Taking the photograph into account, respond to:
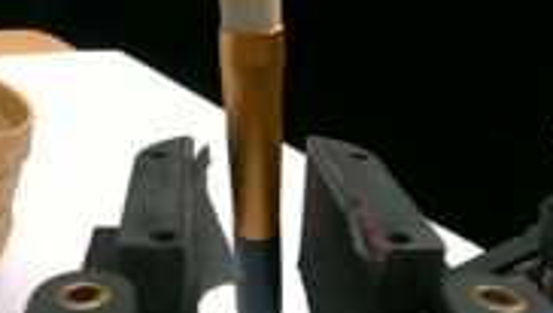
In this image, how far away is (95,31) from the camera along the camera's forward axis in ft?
3.983

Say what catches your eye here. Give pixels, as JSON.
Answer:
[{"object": "brush", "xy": [250, 104]}]

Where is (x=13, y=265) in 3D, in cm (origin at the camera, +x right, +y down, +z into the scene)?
(-12.3, 5.1, 29.4)

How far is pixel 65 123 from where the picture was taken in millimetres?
451

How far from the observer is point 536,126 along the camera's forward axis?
866 millimetres

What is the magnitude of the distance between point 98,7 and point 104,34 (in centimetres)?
5.4

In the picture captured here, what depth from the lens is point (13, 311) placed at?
0.881 ft

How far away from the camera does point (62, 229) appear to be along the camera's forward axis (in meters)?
0.337

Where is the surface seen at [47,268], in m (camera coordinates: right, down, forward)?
(-0.110, 0.054, 0.303)

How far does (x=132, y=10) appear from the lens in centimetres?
115.9

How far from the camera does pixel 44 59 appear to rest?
54.4cm

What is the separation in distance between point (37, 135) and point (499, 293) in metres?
0.391

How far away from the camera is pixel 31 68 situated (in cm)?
51.5
